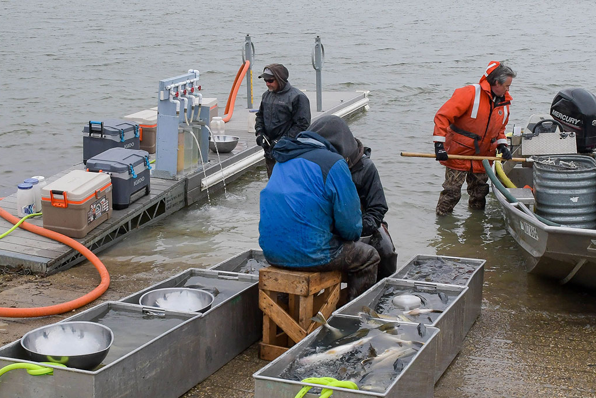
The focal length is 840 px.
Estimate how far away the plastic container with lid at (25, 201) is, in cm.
760.2
